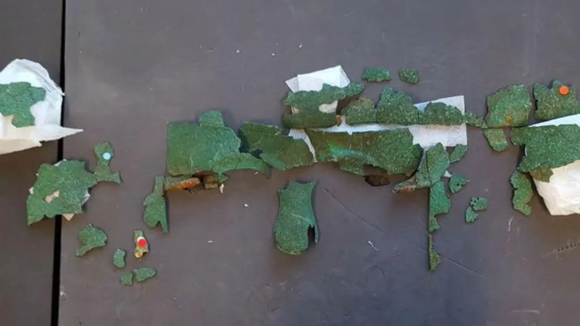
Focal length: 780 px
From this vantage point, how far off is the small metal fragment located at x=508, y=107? 42.1 inches
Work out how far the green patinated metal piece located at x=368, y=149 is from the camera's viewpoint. 41.5 inches
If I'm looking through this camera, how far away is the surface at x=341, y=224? 41.8 inches
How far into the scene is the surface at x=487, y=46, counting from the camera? 42.7 inches
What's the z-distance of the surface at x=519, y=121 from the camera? 41.9 inches
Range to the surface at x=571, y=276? 42.0 inches
